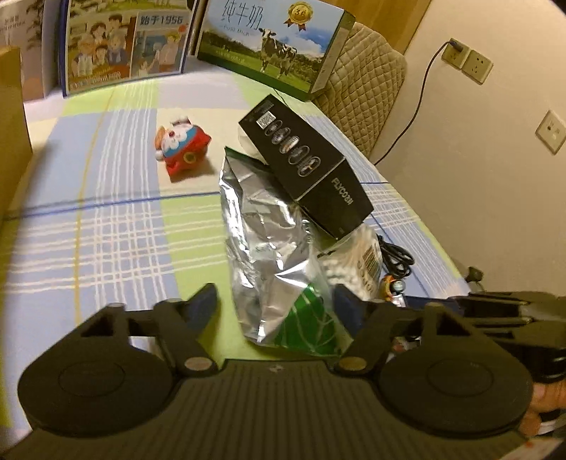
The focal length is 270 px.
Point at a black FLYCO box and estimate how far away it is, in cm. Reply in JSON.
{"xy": [317, 176], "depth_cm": 16.1}
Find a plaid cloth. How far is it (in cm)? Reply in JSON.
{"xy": [103, 230], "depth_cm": 17.7}
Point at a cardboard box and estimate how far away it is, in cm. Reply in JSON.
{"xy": [287, 45], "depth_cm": 40.8}
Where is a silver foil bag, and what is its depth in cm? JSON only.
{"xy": [279, 285], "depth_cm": 14.0}
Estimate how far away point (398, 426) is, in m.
0.038
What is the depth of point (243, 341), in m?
0.161
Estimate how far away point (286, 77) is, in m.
0.451
